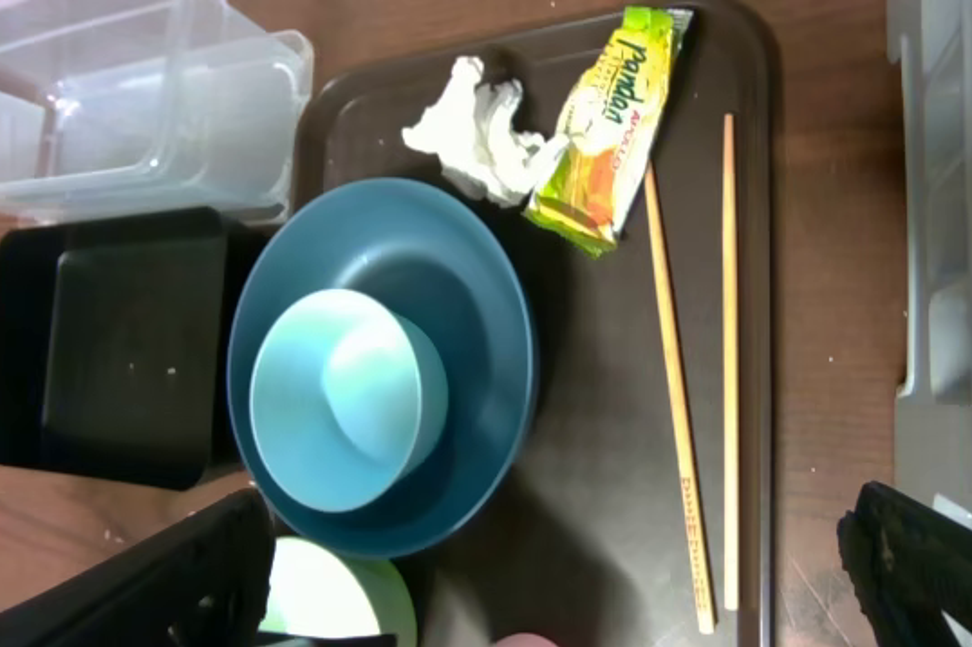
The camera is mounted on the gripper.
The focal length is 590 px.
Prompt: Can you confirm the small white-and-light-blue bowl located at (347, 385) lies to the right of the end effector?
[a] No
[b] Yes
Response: [a]

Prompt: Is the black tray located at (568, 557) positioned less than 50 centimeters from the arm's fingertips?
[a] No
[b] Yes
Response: [b]

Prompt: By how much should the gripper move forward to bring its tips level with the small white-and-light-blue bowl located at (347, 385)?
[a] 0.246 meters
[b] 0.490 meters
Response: [a]

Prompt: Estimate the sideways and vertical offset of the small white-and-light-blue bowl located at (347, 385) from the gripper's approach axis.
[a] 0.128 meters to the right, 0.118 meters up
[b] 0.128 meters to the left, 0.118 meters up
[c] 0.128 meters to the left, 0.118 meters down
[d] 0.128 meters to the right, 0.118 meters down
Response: [c]

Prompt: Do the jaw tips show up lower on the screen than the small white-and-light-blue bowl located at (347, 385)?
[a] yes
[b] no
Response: [a]

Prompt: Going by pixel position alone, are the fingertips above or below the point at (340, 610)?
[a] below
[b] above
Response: [b]

